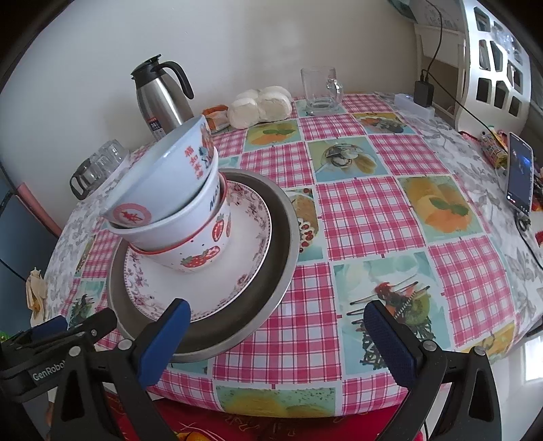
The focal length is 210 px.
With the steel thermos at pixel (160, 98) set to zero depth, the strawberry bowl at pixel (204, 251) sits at -7.6 inches.
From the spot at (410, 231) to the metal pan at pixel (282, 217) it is 6.2 inches.
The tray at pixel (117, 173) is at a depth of 20.7 inches.
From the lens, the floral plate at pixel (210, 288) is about 7.5 inches away.
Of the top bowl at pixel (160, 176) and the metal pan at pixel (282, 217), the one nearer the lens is the top bowl.
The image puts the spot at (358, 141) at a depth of 13.0 inches.
